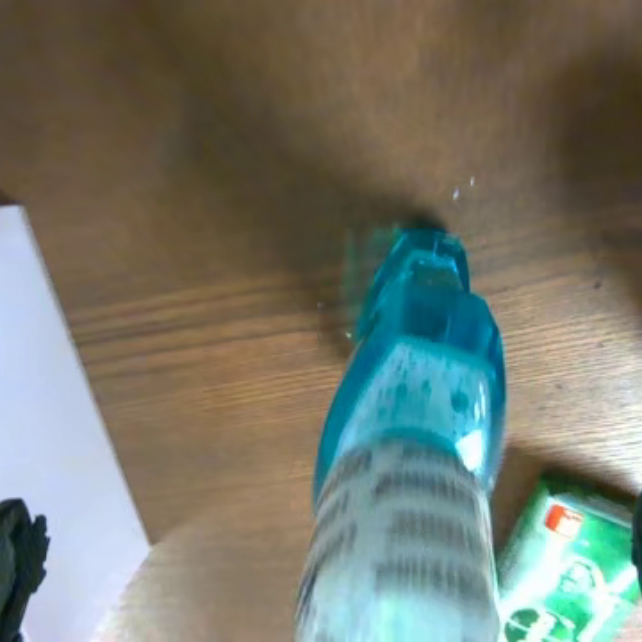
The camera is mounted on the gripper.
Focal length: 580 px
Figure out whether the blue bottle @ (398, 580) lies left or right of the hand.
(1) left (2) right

2

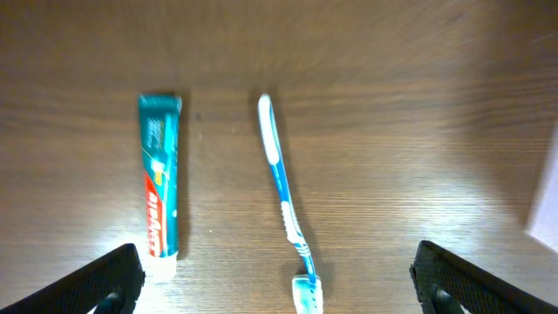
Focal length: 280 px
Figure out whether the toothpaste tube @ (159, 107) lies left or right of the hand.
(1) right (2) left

2

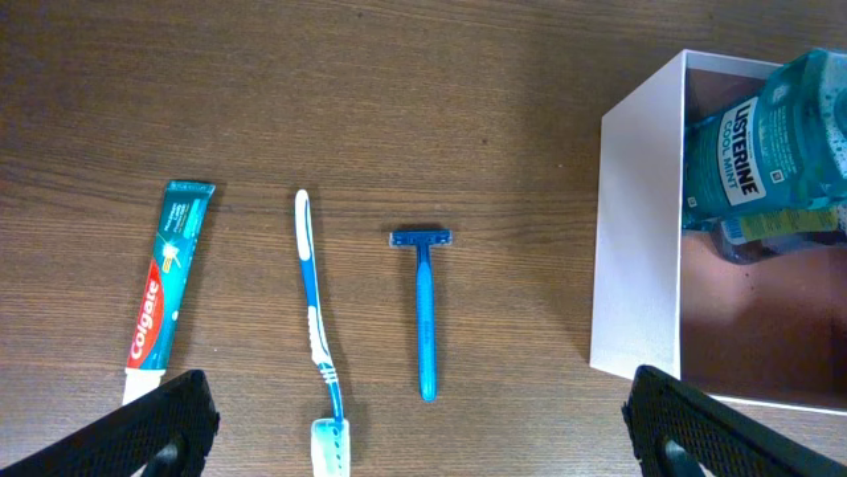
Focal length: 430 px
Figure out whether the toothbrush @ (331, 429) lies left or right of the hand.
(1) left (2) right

1

